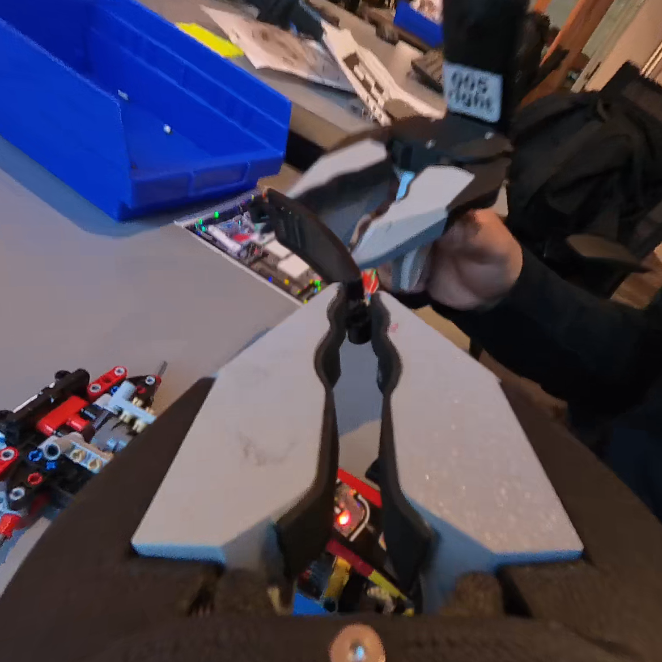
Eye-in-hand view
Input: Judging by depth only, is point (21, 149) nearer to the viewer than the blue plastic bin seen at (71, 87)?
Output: no
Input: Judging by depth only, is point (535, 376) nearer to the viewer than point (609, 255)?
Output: yes
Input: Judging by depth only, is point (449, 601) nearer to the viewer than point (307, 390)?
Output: yes
